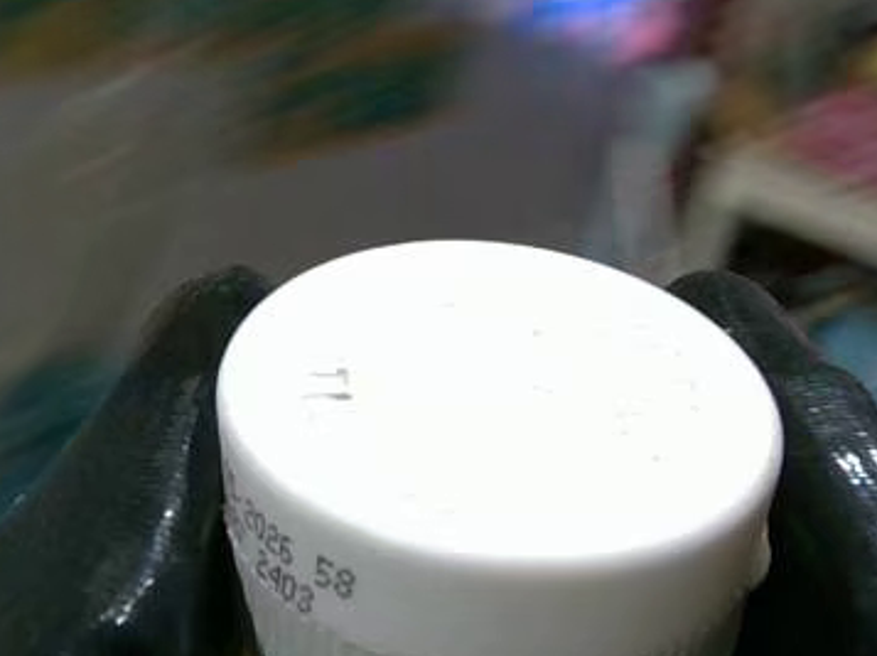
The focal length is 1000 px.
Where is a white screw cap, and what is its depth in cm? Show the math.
Location: (499, 428)
Endpoints: (227, 512), (767, 512)
Apparent size = 767 - 227 = 540 px
Physical size: about 3.3 cm
Depth = focal length * physical size / apparent size = 1000 * 3.3 / 540 = 6.1 cm
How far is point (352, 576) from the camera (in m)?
0.056
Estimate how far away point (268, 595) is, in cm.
6.1
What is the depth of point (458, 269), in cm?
7.7
